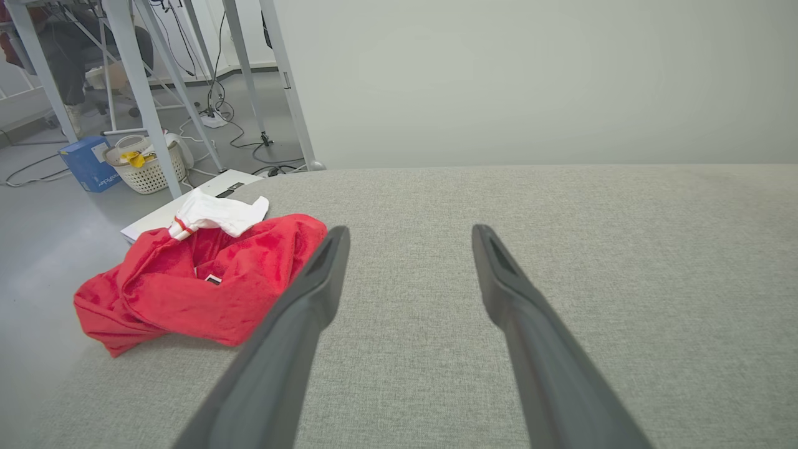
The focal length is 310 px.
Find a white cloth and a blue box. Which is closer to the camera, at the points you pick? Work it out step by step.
White cloth: at (203, 206), depth: about 31.0 cm
Blue box: at (92, 170), depth: about 111.3 cm
Compare the depths: 31.0 < 111.3
Closer to the camera: white cloth
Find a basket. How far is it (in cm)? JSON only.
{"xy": [145, 179], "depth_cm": 105.9}
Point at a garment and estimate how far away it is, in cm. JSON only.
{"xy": [148, 300], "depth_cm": 21.5}
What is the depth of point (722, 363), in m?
0.189
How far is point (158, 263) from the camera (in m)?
0.241
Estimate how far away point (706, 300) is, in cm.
22.3
